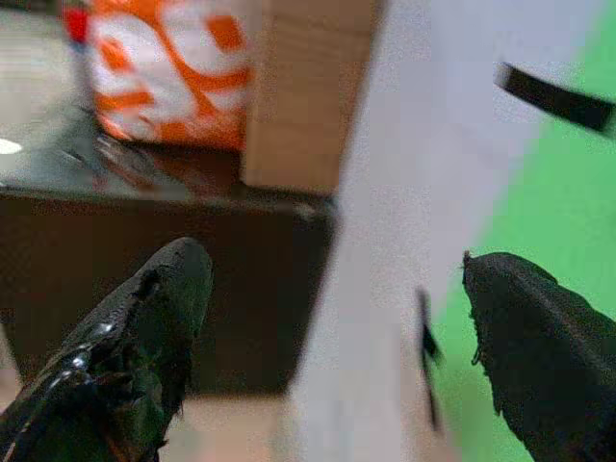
| the spot at pixel x=104, y=66 camera distance (centimeters) | 72.5 |
| the spot at pixel x=186, y=19 camera distance (centimeters) | 66.3 |
| the spot at pixel x=74, y=155 camera distance (centimeters) | 71.4 |
| the spot at pixel x=239, y=111 camera distance (centimeters) | 75.3 |
| the spot at pixel x=393, y=23 camera distance (centimeters) | 54.5 |
| the spot at pixel x=302, y=329 camera distance (centimeters) | 81.0 |
| the spot at pixel x=302, y=329 distance from the spot at pixel x=74, y=155 (centimeters) | 55.0 |
